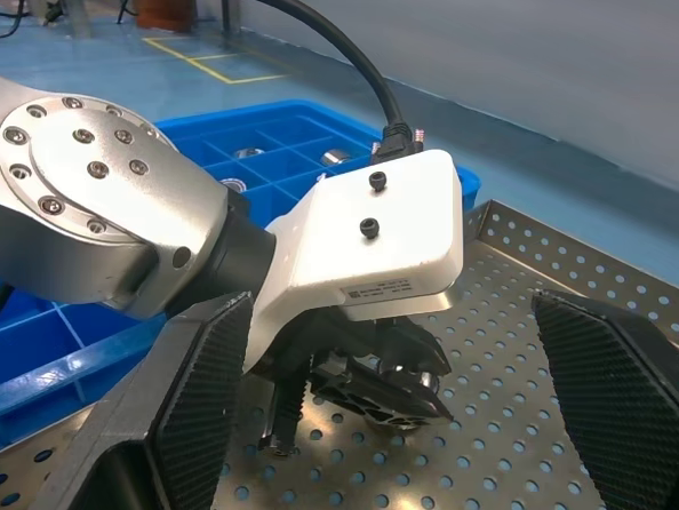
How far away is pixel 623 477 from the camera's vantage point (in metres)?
0.071

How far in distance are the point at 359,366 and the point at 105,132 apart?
13.0 centimetres

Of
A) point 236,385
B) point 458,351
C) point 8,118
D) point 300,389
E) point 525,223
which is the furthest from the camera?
point 525,223

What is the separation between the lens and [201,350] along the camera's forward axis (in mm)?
73

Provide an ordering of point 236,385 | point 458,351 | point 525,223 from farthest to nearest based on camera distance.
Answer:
point 525,223
point 458,351
point 236,385

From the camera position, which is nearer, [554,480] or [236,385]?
[236,385]

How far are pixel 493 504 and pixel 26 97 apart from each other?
254 mm

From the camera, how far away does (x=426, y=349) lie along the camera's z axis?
0.703 ft

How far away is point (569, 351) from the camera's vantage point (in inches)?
3.45

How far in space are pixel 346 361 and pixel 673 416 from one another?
0.435 ft

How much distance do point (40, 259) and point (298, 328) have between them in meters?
0.085

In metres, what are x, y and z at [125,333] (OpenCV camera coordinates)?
(-0.096, 0.035, 0.200)

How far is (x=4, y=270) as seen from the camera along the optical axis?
0.133 m

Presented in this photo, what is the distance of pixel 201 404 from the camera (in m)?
0.072

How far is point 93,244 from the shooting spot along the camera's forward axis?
127 millimetres

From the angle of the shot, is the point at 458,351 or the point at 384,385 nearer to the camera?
the point at 384,385

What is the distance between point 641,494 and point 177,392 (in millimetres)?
71

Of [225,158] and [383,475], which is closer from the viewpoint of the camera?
[383,475]

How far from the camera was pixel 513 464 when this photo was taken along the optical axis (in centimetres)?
23.3

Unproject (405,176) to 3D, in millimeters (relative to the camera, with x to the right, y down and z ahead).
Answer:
(21, -25, 142)

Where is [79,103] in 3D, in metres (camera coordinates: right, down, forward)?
(-0.085, -0.050, 0.146)

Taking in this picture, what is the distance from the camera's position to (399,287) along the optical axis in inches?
4.99

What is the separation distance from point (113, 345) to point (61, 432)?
41mm
